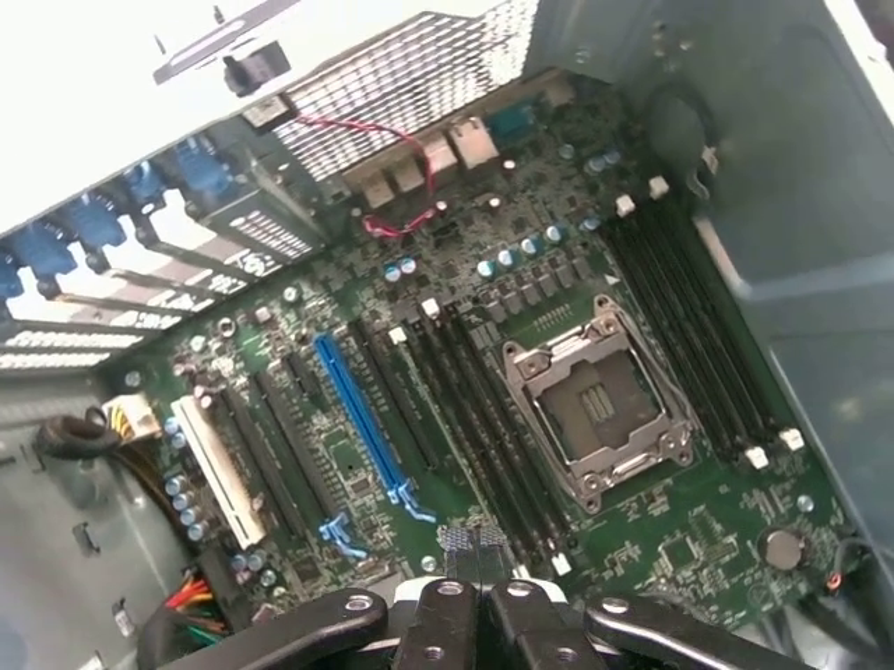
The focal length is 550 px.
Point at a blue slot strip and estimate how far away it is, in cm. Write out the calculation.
Location: (398, 489)
Edges: (316, 338), (418, 519)
Apparent size = √((418 − 316)² + (519 − 338)²) = 208 px
Actual size ≈ 11.0 cm
Depth = focal length × actual size / apparent size = 550 × 11.0 / 208 = 29.1 cm
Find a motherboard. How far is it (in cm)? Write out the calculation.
Location: (528, 376)
Edges: (230, 557), (735, 307)
Apparent size = √((735 − 230)² + (557 − 307)²) = 563 px
Actual size ≈ 31.0 cm
Depth = focal length × actual size / apparent size = 550 × 31.0 / 563 = 30.3 cm
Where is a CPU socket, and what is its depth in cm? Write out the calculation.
Location: (604, 408)
Edges: (566, 334), (638, 472)
Apparent size = √((638 − 566)² + (472 − 334)²) = 156 px
Actual size ≈ 8.3 cm
Depth = focal length × actual size / apparent size = 550 × 8.3 / 156 = 29.3 cm
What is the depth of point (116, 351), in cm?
29.2
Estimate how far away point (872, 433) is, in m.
0.246
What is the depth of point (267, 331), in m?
0.307
